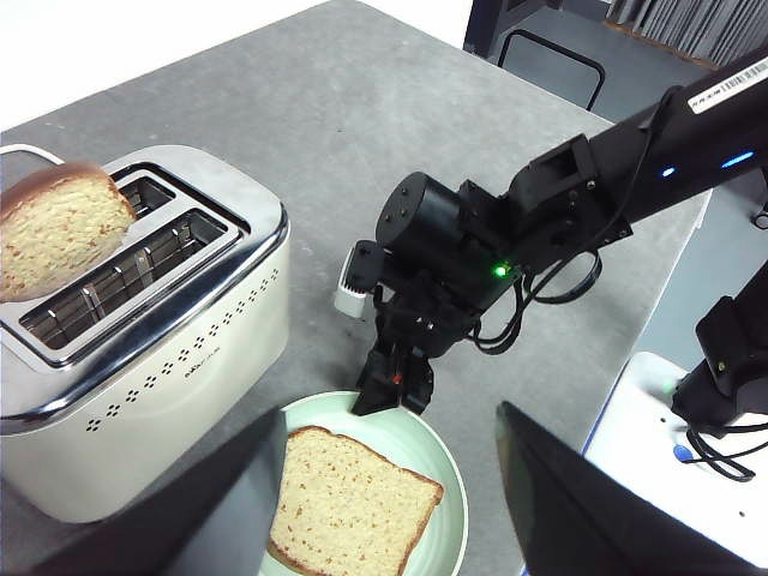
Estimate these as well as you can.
The forward distance from the fingertips along the gripper's pointing direction to the plate @ 450,469 is 0.272 meters.
Relative to the gripper, the plate @ 450,469 is on the right.
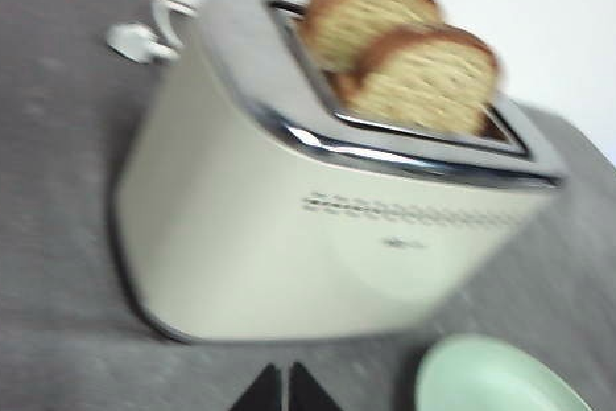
The forward distance from the fingertips along the gripper's pointing direction to the bread is 0.240 meters.
Relative to the gripper, the toaster is on the right.
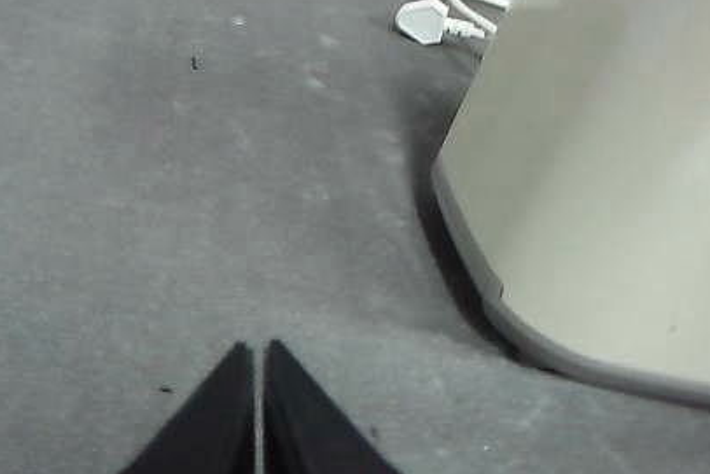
The forward distance from the fingertips along the gripper's pointing direction to the toaster @ 640,139 is 0.148 meters.
Relative to the gripper, the toaster @ 640,139 is on the right.
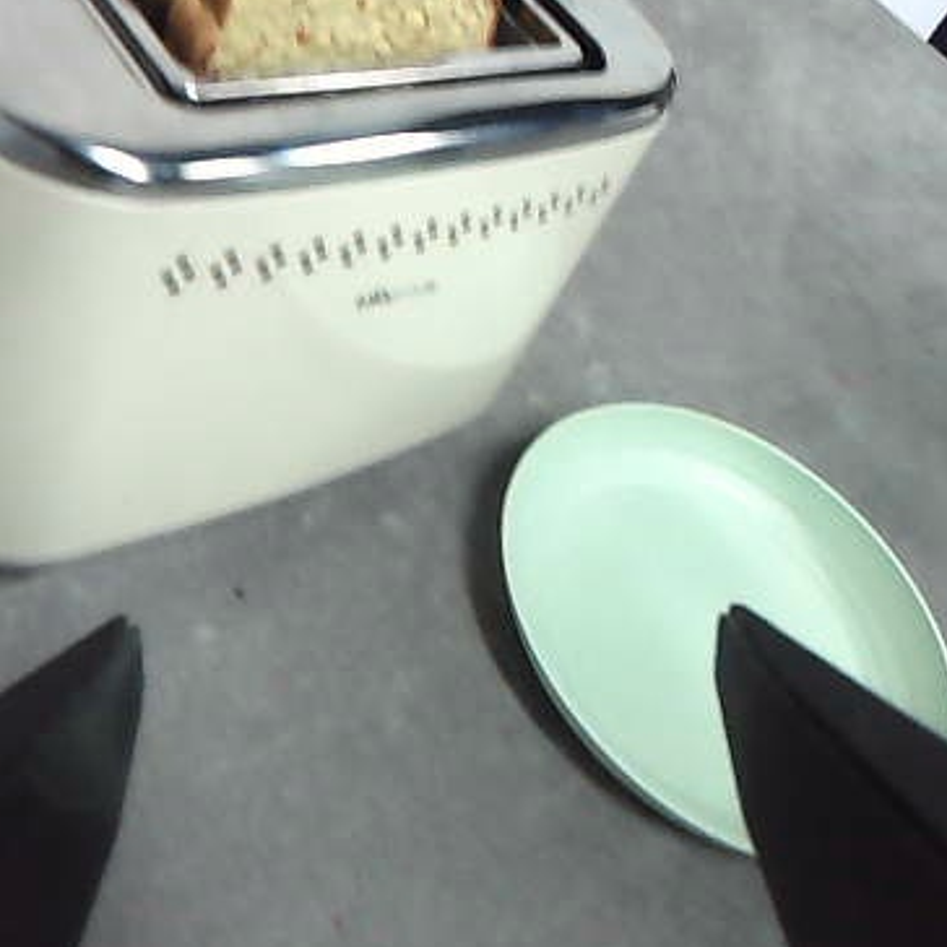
The forward distance from the fingertips along the gripper's pointing direction to the toaster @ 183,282 is 0.182 meters.
Relative to the gripper, the toaster is on the left.
